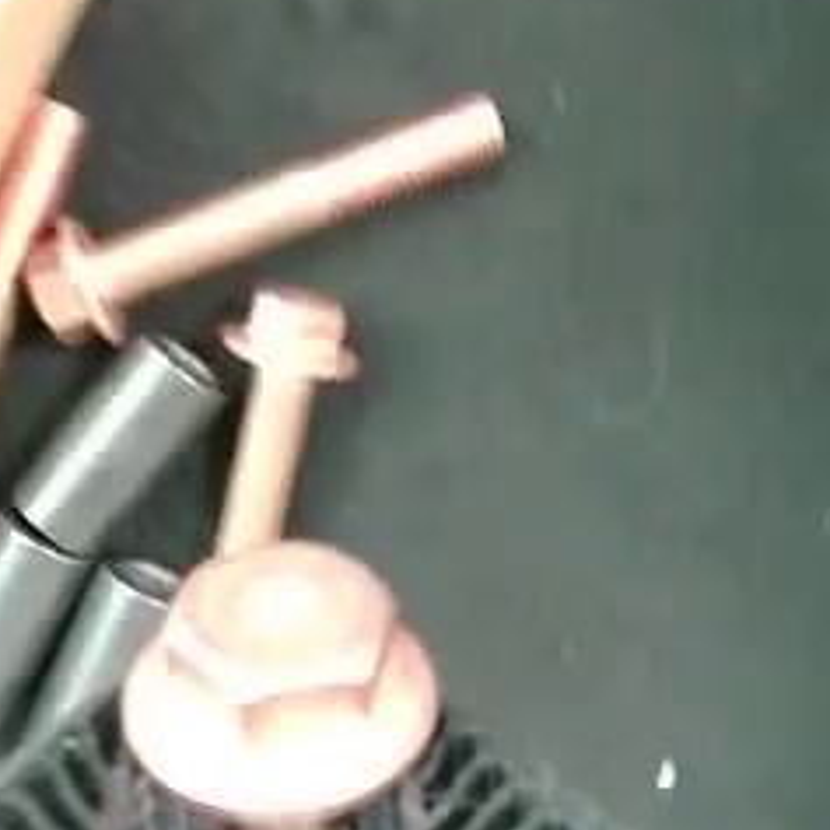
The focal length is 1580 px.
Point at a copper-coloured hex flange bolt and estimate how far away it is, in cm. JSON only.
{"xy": [85, 281], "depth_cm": 26.6}
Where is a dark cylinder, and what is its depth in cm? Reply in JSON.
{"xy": [155, 400], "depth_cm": 26.7}
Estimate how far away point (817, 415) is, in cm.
26.1
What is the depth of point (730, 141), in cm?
26.0
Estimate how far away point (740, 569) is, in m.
0.27
